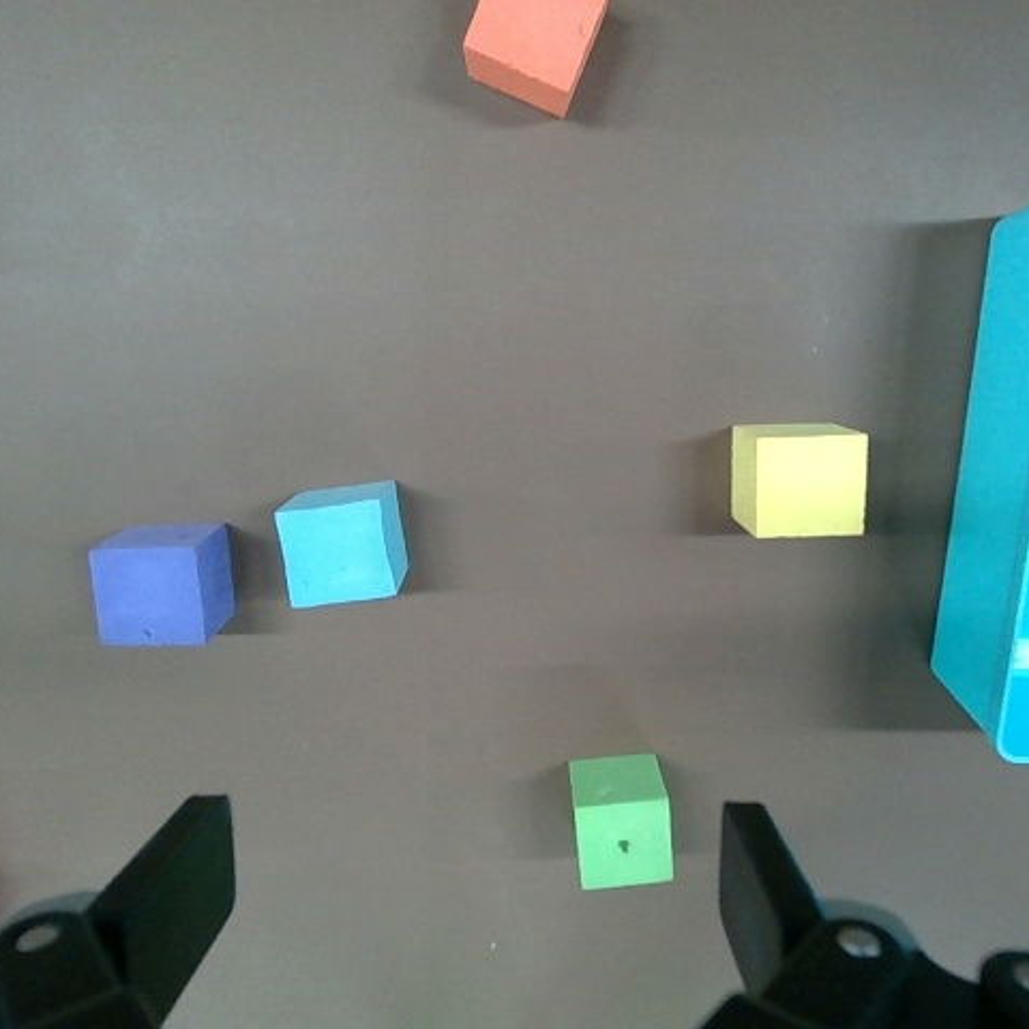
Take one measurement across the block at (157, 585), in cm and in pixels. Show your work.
True span ≈ 8.0 cm
Endpoints: (93, 588), (233, 582)
Span in the image = √((233 - 93)² + (588 - 582)²) = 140 px
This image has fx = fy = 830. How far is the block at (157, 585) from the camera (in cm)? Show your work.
Distance from the camera = focal length × true span / span in the image = 830 × 8.0 / 140 = 47.4 cm
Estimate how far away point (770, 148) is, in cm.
49.3
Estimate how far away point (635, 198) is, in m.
0.498
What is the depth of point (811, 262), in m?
0.509
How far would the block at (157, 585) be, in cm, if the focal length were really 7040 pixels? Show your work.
Distance from the camera = focal length × true span / span in the image = 7040 × 8.0 / 140 = 402.3 cm
